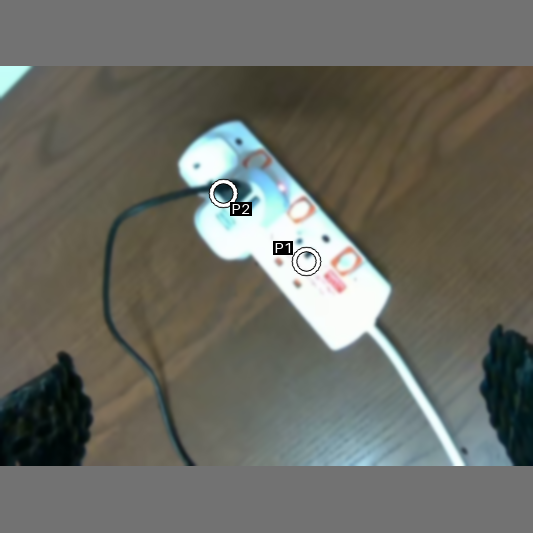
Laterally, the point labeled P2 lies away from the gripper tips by 3.6 centimeters left.
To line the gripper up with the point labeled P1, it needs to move 2.6 centimeters right.
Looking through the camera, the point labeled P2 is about 29.5 centimeters away.
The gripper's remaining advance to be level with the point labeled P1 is 21.0 centimeters.
